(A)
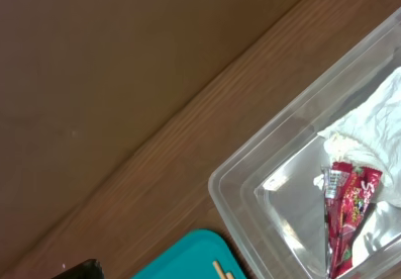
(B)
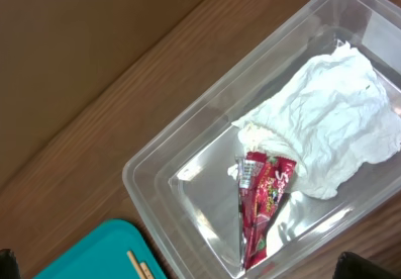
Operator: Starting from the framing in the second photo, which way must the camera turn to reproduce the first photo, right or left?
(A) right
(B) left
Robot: B
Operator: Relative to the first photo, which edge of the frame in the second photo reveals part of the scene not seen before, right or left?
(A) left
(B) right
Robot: B
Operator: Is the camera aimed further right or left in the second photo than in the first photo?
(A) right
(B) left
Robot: A
